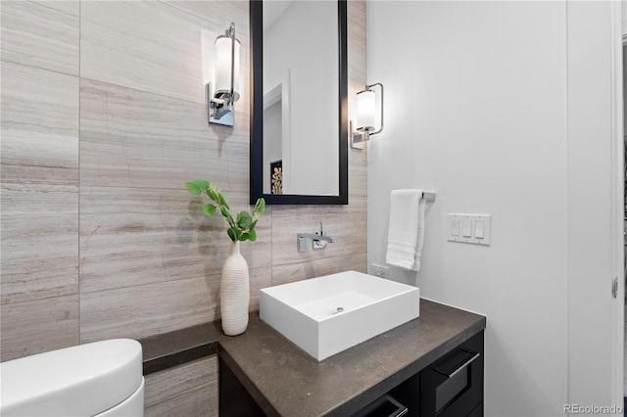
What is the distance between the white ceramic vase @ (234, 293) and the white hand towel @ (406, 229), measured point to point? [mm] Roughly is fine.
Answer: roughly 666 millimetres
Between the white ceramic vase @ (234, 293) and the white hand towel, what's closest to the camera?
Answer: The nearer one is the white ceramic vase.
farther from camera: point (323, 25) than point (506, 127)?
Answer: Yes
Find the depth of the green plant in vase @ (234, 259). [mm] Roughly is fine.
Answer: Its depth is about 995 millimetres.
Let me know how far beyond point (606, 202) point (429, 175) sits along the viewing direction. [mm] Roughly is fine.
Answer: Depth difference is 378 millimetres.
